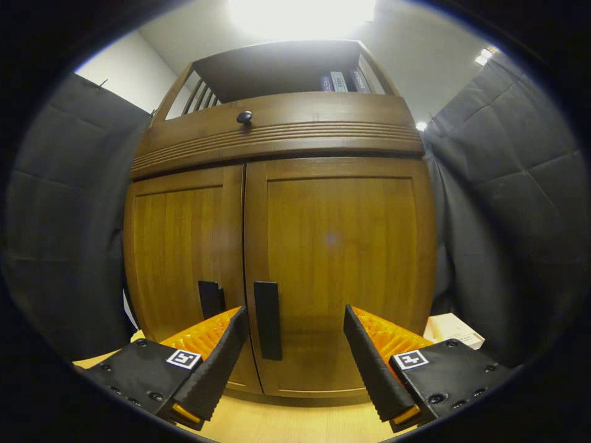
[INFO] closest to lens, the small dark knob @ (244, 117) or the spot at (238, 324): spot at (238, 324)
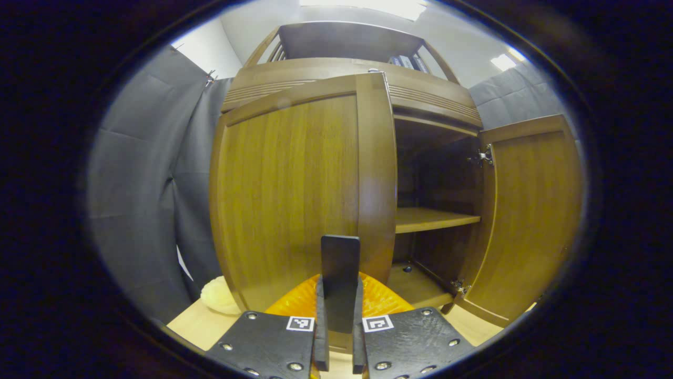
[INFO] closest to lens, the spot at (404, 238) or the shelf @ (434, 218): shelf @ (434, 218)
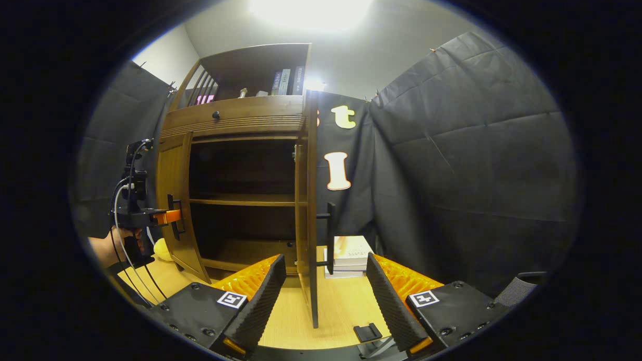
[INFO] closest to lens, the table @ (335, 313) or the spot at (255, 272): spot at (255, 272)
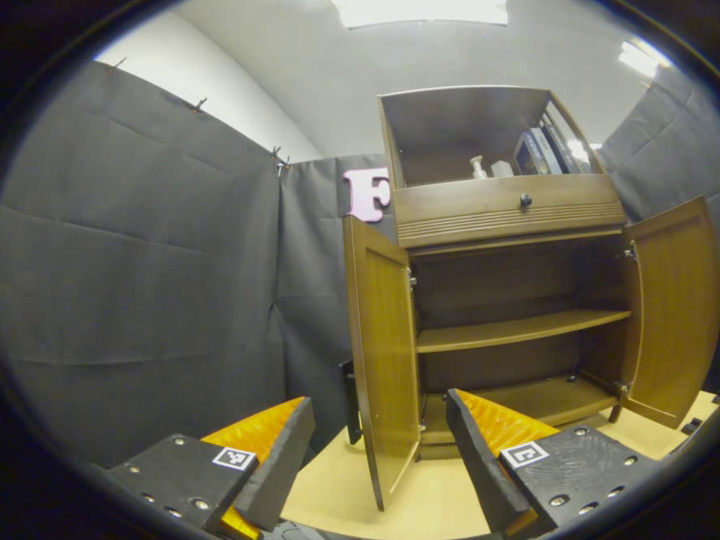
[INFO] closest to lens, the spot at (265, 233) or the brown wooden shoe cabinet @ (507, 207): brown wooden shoe cabinet @ (507, 207)
